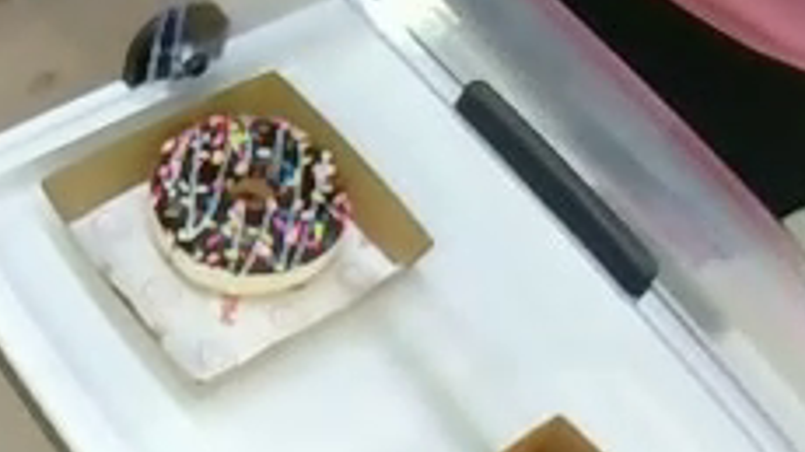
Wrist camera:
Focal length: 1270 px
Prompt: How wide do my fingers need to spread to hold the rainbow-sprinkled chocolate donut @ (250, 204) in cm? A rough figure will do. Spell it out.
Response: Nine centimetres

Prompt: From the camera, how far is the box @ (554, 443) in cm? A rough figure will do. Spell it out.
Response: Fifty-five centimetres

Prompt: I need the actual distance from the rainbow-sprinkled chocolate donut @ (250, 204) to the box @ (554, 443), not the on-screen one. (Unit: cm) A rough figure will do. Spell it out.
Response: Eighteen centimetres

